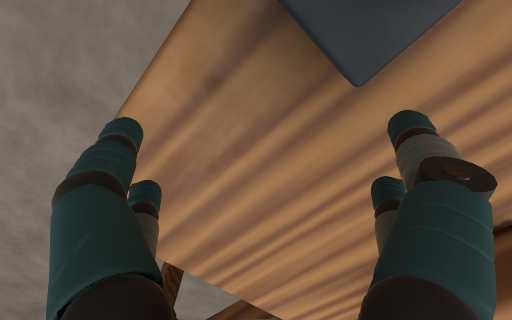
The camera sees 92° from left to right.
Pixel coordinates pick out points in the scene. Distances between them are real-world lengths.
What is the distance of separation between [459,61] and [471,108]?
0.144 feet

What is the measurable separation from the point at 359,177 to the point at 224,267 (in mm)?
206

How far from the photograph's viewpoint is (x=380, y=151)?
0.223 m

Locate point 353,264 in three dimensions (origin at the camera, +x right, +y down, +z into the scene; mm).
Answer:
(124, 133, 314)

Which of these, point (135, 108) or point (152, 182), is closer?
point (152, 182)

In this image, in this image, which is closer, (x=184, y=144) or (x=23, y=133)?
(x=184, y=144)

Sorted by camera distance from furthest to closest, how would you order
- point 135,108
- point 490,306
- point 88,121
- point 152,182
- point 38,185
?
point 38,185
point 88,121
point 135,108
point 152,182
point 490,306

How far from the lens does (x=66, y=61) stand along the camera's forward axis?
1002 mm

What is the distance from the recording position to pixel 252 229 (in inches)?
11.11

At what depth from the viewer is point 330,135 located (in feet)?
0.705

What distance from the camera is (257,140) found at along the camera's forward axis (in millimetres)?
219

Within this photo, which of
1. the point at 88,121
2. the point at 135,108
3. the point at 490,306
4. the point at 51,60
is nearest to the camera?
the point at 490,306

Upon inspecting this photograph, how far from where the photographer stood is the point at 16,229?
1568mm

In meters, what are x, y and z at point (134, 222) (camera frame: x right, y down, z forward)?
(-0.031, 0.016, 0.063)

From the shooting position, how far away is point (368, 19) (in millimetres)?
128

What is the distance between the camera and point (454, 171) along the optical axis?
68mm

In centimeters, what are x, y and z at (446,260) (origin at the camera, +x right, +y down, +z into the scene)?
(3.5, 1.8, 4.5)

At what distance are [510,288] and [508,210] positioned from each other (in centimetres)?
7.7

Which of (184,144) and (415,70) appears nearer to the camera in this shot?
(415,70)

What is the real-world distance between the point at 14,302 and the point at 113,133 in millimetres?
3033

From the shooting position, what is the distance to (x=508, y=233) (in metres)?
0.258

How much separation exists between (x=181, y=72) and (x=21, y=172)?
164.8cm
